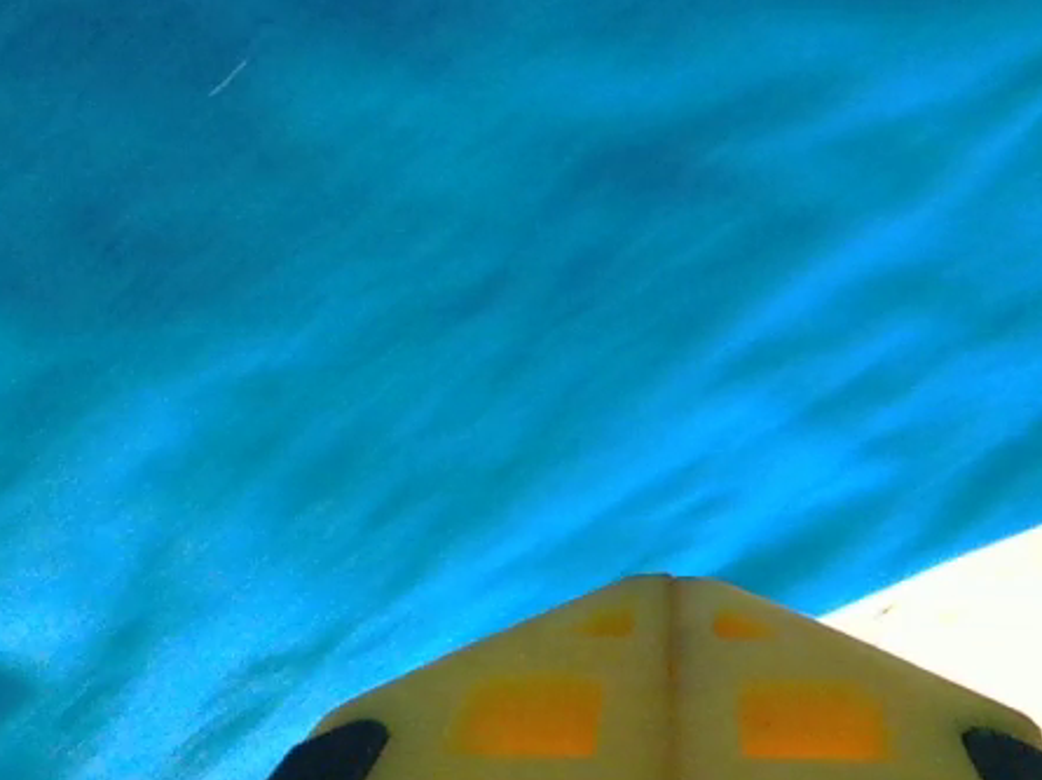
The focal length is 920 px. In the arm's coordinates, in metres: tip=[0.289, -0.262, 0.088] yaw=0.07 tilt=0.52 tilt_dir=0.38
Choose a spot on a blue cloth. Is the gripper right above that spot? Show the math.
Blue cloth: at (499, 172)
Where the gripper would land: (479, 395)
Offset right in the picture ≈ 0.006 m
Offset up in the picture ≈ 0.036 m
Picture right, in the arm's axes = (cos(yaw), sin(yaw)) = (cos(0.07), sin(0.07)) = (0.998, 0.070)
Picture up, in the arm's axes = (-sin(yaw), cos(yaw)) = (-0.070, 0.998)
Move = offset right × picture right + offset up × picture up = 0.006 × (0.998, 0.070) + 0.036 × (-0.070, 0.998) = (0.003, 0.036) m
New position = tip + move = (0.289, -0.262) + (0.003, 0.036) = (0.292, -0.226) m
Length of the move = √(0.003² + 0.036²) = 0.036 m
Lined up (within 0.02 m)? 0.036 ≥ 0.02, so no
